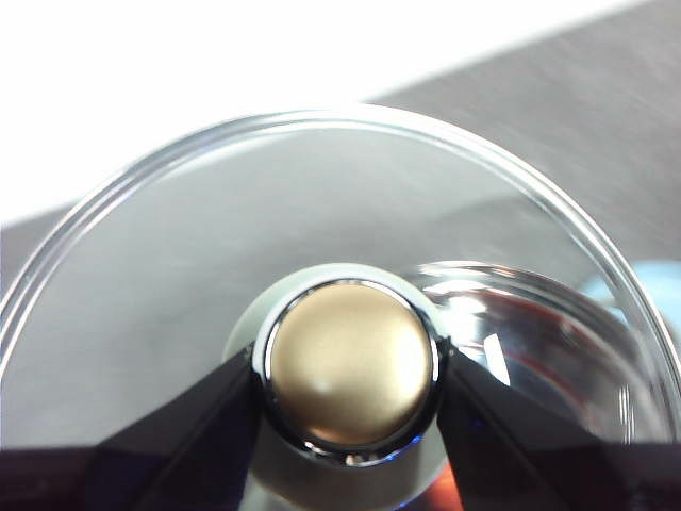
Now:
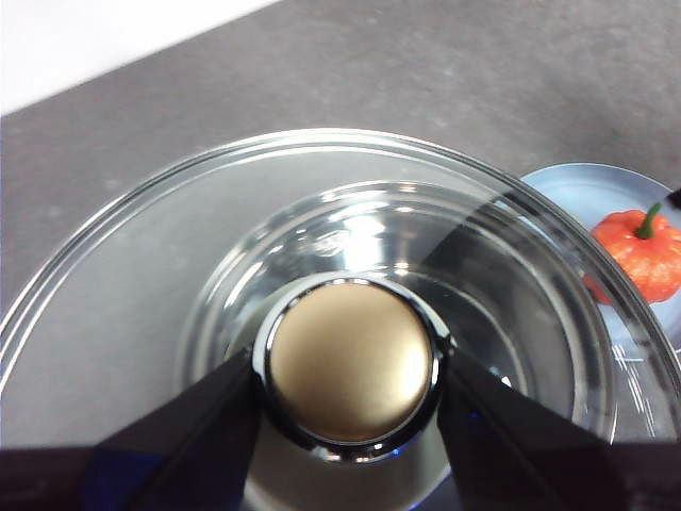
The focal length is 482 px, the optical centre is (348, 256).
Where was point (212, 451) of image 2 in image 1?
on the gripper
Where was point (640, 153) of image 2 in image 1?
out of view
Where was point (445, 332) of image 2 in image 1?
moved
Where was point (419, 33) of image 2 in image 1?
[513, 129]
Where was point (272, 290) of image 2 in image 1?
hidden
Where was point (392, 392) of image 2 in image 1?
moved
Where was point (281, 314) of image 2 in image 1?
moved
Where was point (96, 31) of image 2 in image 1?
[230, 114]
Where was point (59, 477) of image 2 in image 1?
on the gripper
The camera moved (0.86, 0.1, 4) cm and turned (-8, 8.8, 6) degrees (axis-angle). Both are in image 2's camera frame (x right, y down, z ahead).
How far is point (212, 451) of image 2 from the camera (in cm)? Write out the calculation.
Match in image 1: it moves with the camera, so can't triangulate
Depth ≈ 9.0 cm
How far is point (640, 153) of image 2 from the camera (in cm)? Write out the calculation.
Match in image 1: out of view, so can't triangulate
Depth ≈ 52.1 cm
